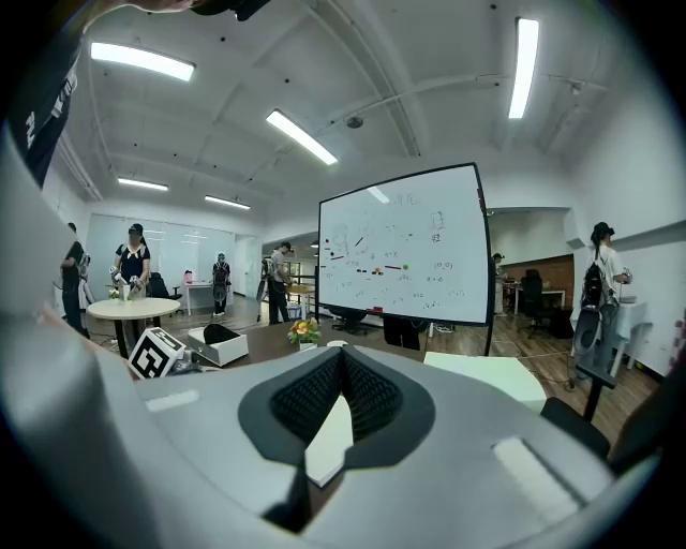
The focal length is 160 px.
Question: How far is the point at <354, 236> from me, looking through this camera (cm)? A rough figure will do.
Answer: 115cm

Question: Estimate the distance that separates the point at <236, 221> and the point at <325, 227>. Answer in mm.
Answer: 4892mm

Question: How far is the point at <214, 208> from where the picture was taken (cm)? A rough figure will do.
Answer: 406cm

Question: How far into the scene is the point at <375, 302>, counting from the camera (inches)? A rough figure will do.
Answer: 41in

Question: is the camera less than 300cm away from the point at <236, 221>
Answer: No

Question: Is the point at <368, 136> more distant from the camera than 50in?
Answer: Yes

